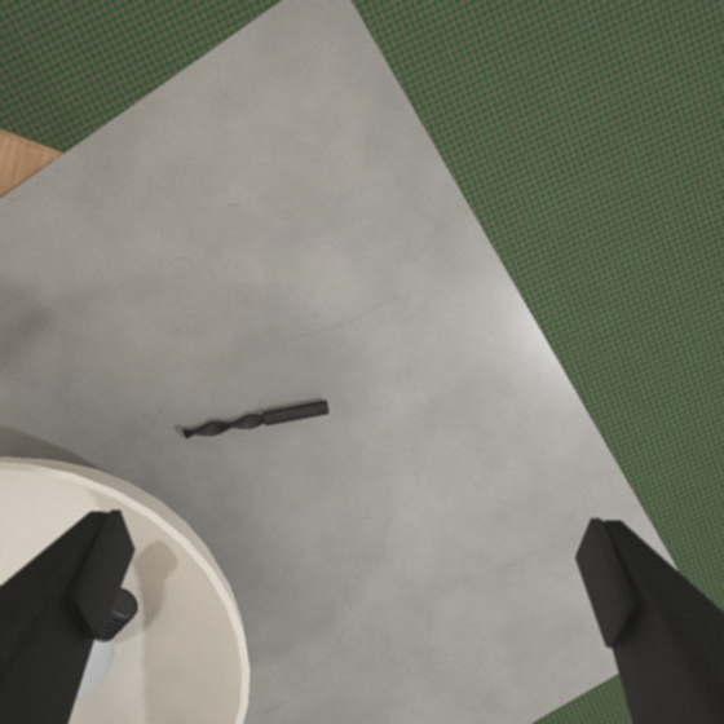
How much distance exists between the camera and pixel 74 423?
0.845 ft

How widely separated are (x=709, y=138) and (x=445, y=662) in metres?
1.15

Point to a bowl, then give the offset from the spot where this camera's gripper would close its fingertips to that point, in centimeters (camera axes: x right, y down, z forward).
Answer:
(173, 595), offset (-9.1, 8.4, 17.2)

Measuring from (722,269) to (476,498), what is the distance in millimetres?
1106

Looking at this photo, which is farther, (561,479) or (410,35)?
(410,35)

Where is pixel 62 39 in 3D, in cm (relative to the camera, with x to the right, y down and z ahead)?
(-52.5, -56.5, 97.0)

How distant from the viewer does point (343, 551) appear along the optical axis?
278mm

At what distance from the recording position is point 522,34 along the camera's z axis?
3.306ft

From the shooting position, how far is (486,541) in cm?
28.1

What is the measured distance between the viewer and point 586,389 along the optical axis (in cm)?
115.6

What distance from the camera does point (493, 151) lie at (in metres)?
1.05

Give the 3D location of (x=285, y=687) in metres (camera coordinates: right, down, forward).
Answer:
(-0.041, 0.172, 0.293)

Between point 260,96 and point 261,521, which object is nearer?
point 260,96

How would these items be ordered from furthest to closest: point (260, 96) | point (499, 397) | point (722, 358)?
1. point (722, 358)
2. point (499, 397)
3. point (260, 96)

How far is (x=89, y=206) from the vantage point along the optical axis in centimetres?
23.8

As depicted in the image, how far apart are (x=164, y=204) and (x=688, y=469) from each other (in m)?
1.29

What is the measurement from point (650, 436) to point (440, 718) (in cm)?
105.6

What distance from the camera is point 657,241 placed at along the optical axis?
3.607ft
